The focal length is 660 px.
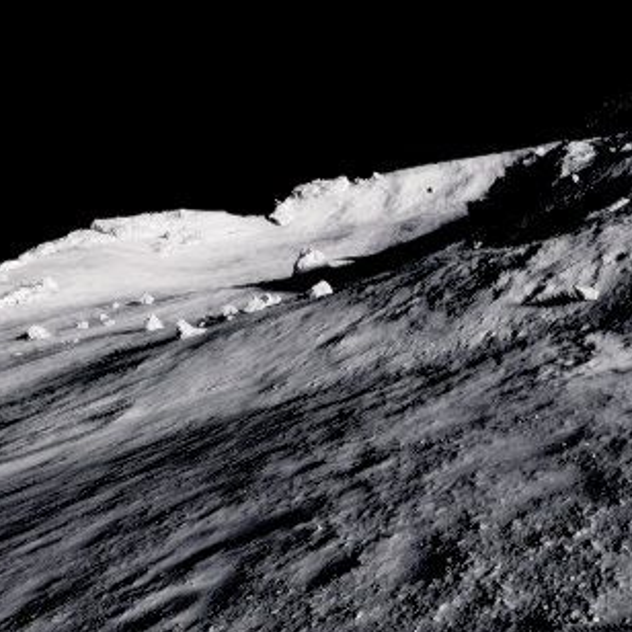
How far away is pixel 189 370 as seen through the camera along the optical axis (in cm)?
2762

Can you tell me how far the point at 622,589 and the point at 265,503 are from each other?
216 inches

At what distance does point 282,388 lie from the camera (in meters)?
20.8

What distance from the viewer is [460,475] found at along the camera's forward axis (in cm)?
872

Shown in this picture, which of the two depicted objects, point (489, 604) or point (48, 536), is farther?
point (48, 536)

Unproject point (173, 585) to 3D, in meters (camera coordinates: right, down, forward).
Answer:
(-1.49, 2.86, 7.64)

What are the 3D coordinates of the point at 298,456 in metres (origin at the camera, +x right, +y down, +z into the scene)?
(-0.24, 2.39, 11.93)

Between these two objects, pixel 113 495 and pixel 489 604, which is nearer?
pixel 489 604

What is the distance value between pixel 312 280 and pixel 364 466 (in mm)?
67802

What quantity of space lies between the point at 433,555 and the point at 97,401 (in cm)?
2231

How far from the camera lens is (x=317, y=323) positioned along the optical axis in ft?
93.8

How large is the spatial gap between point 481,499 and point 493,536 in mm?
1045

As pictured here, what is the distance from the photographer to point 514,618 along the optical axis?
17.0ft

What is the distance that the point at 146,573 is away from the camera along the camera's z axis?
8.26 m

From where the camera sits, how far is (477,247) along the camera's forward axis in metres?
43.9

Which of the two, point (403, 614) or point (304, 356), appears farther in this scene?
point (304, 356)

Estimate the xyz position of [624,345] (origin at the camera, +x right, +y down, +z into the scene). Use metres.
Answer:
(7.44, 0.68, 15.31)

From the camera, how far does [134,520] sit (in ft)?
35.2

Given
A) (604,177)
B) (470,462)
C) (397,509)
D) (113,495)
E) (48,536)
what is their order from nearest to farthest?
(397,509) < (470,462) < (48,536) < (113,495) < (604,177)

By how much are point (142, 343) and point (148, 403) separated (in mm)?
21691

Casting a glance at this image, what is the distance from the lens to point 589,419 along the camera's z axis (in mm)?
9659

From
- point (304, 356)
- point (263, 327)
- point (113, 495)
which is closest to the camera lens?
point (113, 495)

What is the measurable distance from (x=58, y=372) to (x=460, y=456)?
37230 millimetres
